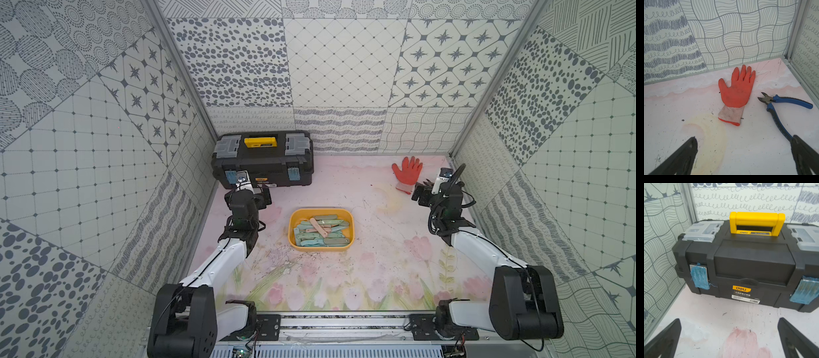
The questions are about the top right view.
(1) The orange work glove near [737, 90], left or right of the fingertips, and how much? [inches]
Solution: Left by 0.8 inches.
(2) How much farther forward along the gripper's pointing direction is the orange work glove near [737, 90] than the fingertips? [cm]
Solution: 22.1 centimeters.
